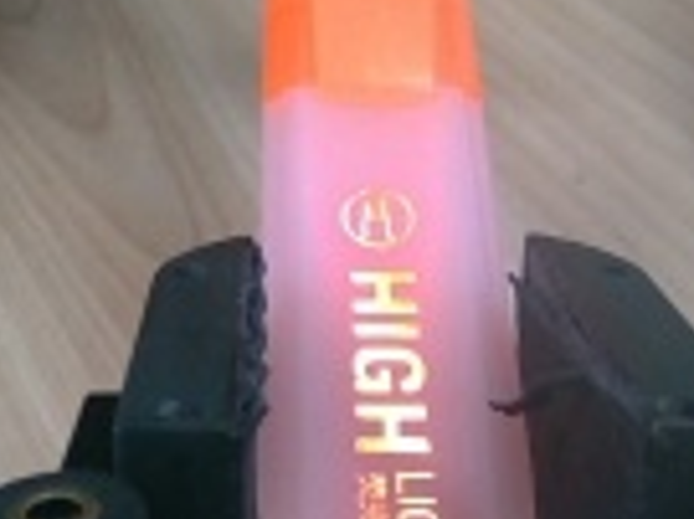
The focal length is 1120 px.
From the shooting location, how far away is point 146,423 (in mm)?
70

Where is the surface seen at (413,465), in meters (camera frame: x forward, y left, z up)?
(0.080, -0.005, -0.015)

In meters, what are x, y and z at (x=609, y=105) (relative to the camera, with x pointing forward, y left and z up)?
(0.212, -0.049, 0.029)

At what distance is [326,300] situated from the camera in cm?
8.7

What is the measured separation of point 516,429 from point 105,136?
0.460ft

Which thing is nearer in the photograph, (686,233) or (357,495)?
(357,495)

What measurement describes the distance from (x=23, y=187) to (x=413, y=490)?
140mm

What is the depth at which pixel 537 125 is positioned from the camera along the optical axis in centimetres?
20.8

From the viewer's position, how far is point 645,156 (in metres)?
0.20

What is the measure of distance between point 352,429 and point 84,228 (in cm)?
12.4

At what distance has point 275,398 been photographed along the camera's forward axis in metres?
0.08

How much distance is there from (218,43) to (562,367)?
156 millimetres

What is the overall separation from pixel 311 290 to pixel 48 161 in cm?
13.0

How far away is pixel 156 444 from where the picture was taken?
2.76 inches

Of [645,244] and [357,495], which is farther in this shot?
[645,244]

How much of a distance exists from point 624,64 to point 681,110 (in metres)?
0.01

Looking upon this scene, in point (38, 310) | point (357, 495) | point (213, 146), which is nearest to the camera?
point (357, 495)

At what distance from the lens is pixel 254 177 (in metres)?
0.20

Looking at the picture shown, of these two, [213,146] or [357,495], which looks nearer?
[357,495]

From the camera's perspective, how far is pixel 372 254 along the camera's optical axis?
0.09 meters

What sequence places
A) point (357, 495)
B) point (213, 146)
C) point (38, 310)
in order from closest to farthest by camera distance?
point (357, 495) → point (38, 310) → point (213, 146)

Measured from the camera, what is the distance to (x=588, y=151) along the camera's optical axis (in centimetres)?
20.5

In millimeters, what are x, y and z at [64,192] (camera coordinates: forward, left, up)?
(200, 51, 12)
